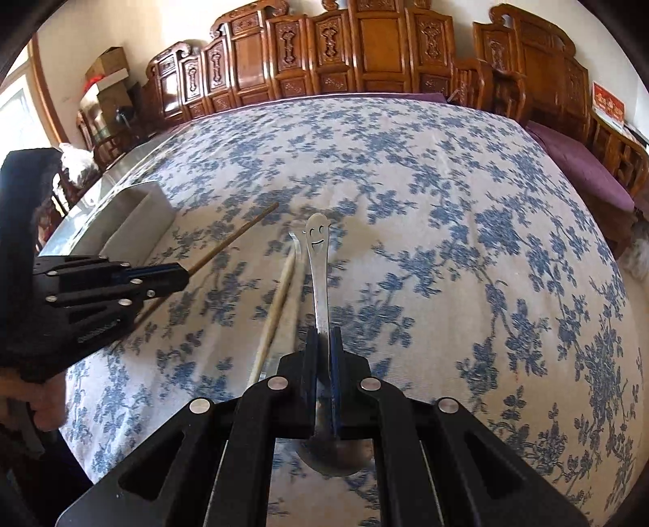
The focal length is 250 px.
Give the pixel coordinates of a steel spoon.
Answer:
(319,259)

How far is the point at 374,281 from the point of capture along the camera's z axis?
0.179 meters

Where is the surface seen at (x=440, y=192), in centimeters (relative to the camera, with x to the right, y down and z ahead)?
(12.3, -8.6, 23.2)

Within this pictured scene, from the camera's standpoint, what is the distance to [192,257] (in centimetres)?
22.6

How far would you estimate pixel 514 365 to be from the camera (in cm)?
12.0

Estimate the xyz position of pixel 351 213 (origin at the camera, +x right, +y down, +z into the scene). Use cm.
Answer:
(2.6, -5.6, 22.8)

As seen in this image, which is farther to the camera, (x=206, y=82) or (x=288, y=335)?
(x=206, y=82)

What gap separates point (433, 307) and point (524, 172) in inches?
11.17

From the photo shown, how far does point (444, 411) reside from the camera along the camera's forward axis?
2.45 inches

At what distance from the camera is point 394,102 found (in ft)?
1.498

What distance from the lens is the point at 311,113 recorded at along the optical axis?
17.83 inches

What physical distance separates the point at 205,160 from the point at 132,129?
5.541 feet

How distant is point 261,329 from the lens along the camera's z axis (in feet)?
0.550

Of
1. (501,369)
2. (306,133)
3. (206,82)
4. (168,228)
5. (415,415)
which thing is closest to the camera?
(415,415)

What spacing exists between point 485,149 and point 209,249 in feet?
1.329

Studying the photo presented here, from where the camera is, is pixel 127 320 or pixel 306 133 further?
pixel 306 133

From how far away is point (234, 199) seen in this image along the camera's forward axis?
0.276m

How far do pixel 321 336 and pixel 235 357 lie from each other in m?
0.073
